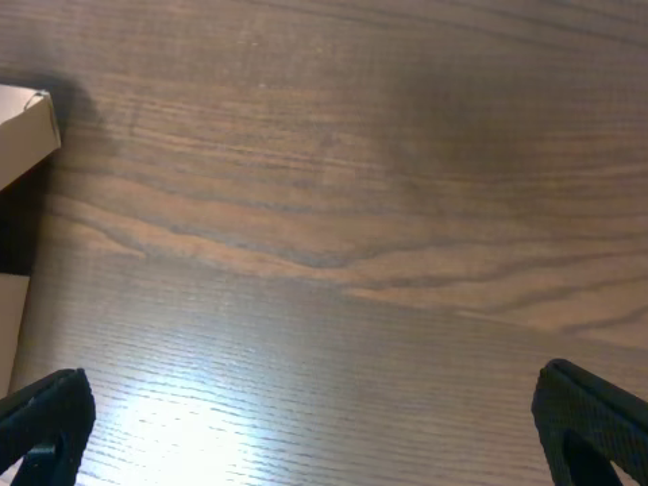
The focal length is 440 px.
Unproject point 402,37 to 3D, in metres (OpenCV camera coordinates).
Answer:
(0.055, -0.144, 0.308)

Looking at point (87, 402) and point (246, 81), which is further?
point (246, 81)

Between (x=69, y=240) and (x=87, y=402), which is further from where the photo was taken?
(x=69, y=240)

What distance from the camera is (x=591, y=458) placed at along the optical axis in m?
0.083

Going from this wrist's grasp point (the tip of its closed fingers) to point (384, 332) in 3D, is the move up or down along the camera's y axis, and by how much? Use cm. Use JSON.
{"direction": "down", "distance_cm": 2.5}

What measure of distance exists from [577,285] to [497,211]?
0.226 feet

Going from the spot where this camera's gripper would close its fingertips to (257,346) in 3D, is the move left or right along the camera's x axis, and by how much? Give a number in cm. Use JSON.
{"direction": "left", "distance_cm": 4.1}

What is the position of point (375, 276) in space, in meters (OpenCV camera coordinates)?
(0.034, 0.022, 0.294)

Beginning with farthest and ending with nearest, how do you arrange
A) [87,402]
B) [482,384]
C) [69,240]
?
[69,240] > [482,384] > [87,402]

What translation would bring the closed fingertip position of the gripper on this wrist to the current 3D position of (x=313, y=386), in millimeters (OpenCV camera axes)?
(-3, 60, 194)

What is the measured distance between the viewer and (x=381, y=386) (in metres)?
0.287

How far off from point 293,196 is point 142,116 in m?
0.126

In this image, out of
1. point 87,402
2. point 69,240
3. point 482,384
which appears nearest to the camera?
point 87,402

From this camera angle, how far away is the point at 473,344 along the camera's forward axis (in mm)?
287

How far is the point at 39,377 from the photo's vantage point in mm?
297

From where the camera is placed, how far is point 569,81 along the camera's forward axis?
0.300m

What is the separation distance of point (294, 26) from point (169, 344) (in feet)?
0.791

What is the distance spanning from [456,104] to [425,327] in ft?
0.500

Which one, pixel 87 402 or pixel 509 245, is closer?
pixel 87 402

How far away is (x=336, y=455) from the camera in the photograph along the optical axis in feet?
0.933

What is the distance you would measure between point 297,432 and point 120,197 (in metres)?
0.203

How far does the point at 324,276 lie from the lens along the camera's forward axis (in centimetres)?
29.5

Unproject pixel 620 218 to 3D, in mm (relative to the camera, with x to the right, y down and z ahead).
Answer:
(193, -16, 290)

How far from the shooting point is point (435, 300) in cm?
29.1

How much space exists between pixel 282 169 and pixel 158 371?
163 millimetres

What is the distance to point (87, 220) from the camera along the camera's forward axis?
12.03 inches

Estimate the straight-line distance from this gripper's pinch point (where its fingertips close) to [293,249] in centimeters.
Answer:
20.6
